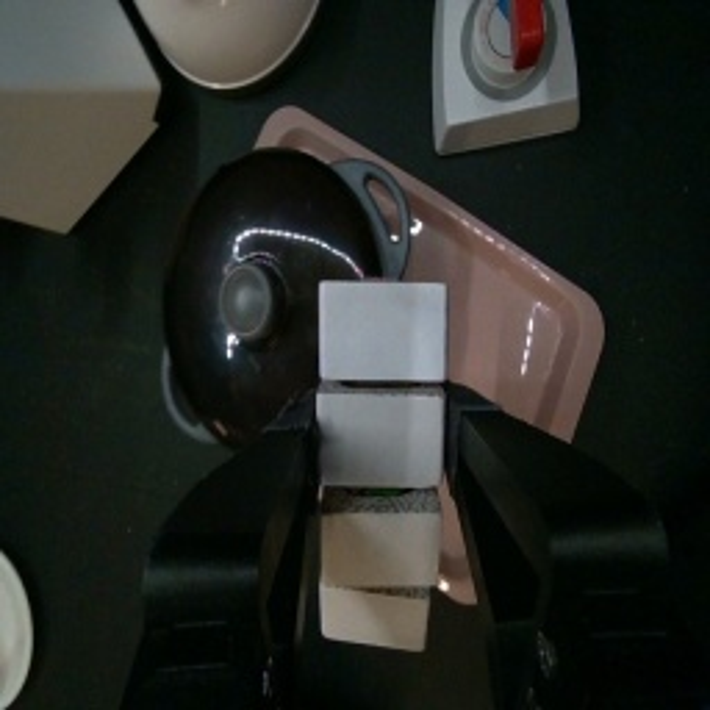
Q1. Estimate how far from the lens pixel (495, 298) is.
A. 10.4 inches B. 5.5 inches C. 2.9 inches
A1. A

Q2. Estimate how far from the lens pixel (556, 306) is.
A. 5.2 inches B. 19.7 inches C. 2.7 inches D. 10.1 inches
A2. D

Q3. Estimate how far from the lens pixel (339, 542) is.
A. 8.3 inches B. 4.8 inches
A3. B

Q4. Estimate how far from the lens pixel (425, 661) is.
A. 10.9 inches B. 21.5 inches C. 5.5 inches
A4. A

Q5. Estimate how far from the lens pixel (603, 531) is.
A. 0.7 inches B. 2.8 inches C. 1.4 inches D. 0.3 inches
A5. B

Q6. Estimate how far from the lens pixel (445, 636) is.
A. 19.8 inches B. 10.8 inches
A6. B

